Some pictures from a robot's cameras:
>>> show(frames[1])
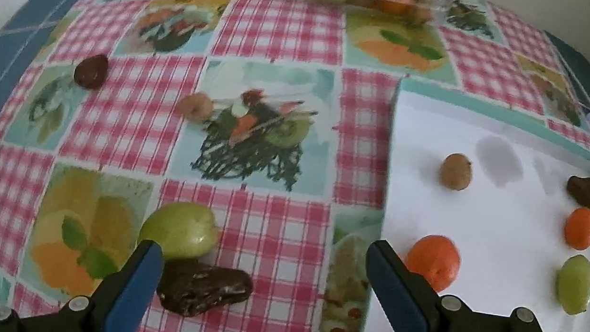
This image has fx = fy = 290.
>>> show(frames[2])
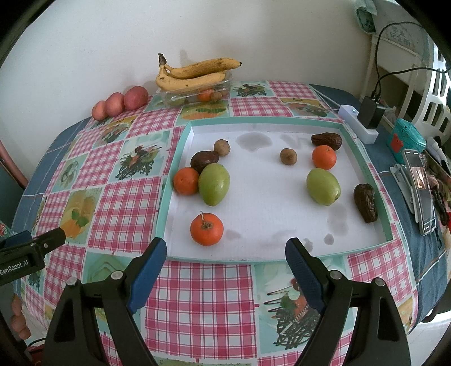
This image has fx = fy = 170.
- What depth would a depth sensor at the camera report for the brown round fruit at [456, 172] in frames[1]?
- 16.8 cm.
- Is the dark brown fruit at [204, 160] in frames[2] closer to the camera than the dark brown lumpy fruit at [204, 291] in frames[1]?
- Nope.
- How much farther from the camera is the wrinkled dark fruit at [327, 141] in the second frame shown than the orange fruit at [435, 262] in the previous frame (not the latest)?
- 10.1 cm.
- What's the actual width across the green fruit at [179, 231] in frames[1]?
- 3.3 cm.
